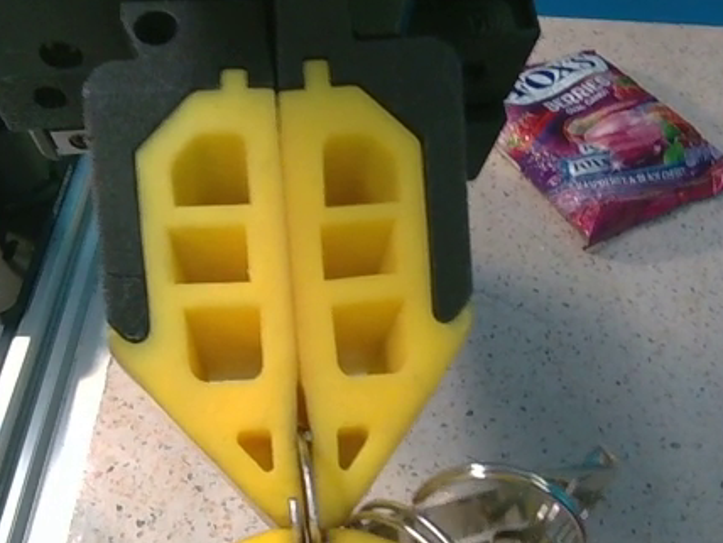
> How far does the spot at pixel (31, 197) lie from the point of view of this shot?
15 in
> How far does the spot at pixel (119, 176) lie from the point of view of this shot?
4 in
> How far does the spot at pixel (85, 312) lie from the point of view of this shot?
15 in
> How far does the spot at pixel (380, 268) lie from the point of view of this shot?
4 in
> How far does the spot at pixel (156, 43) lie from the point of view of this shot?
4 in
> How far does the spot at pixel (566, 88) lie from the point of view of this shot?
19 in
